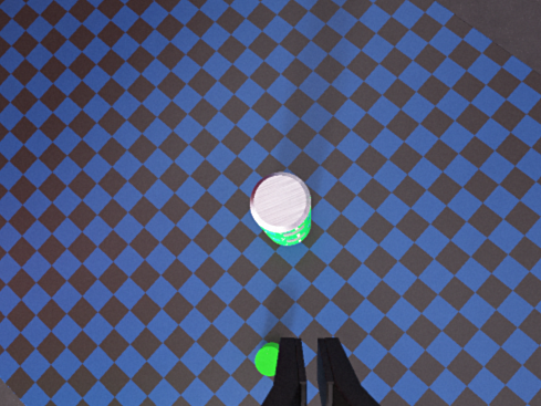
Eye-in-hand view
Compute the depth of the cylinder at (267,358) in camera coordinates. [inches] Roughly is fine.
18 in.
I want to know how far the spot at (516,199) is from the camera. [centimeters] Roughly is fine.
Estimated at 50 cm.
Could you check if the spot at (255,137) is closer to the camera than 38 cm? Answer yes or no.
no
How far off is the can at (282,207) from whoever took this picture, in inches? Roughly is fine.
Estimated at 15 in.
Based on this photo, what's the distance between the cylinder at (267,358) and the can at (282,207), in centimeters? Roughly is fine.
About 17 cm apart.
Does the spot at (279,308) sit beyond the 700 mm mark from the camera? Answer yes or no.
no
